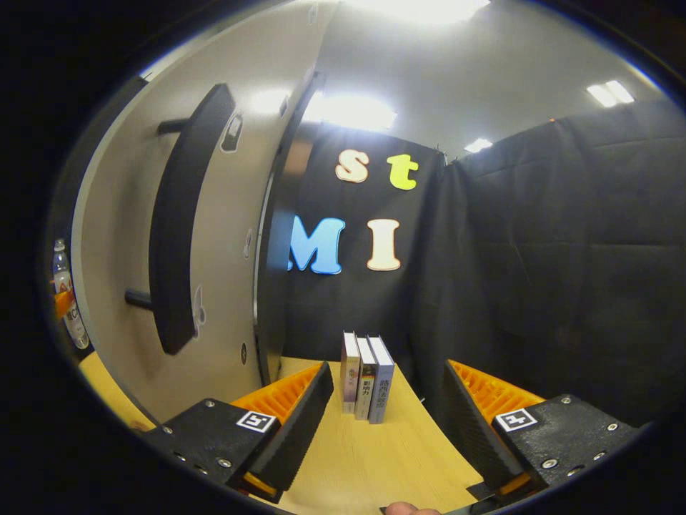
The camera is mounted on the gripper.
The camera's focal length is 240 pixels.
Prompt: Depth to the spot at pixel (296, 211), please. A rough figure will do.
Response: The z-distance from the camera to the spot at pixel (296, 211) is 101 cm.

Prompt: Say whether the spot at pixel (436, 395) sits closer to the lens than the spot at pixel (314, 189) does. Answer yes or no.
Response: yes

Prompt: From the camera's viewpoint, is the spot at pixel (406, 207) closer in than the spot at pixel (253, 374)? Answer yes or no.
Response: no

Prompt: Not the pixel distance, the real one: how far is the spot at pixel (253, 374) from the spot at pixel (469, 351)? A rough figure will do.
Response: The 3D distance between the spot at pixel (253, 374) and the spot at pixel (469, 351) comes to 80 cm.

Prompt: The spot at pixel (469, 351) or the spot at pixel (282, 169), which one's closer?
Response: Of the spot at pixel (282, 169) and the spot at pixel (469, 351), the camera is closer to the spot at pixel (282, 169).

